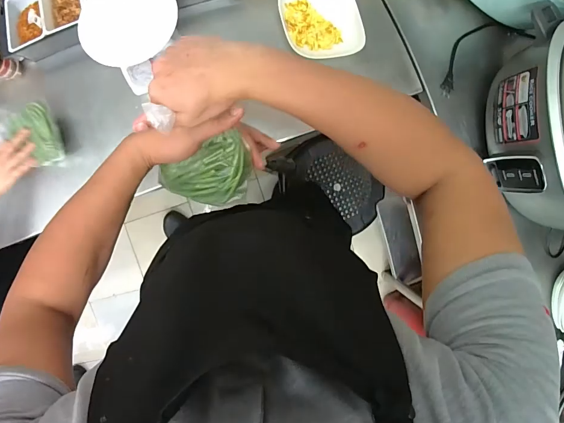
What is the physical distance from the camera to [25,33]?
539 mm

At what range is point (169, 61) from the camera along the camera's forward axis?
1.083ft

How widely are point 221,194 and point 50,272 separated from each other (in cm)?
22.0

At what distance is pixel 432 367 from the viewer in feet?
0.713

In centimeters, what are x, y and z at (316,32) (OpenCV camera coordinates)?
(7.8, -32.5, 62.8)

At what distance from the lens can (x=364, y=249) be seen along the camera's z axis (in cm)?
145.9

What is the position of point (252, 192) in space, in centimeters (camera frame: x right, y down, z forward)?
(-11.5, -7.4, 143.7)

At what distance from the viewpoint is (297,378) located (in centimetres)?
24.5

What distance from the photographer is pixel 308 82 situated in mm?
338

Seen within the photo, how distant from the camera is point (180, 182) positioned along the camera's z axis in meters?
0.444

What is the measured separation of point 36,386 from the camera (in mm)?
243

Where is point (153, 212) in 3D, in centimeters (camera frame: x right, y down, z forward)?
(-54.1, 0.5, 149.4)

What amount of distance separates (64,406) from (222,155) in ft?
1.001

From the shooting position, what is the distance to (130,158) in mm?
402
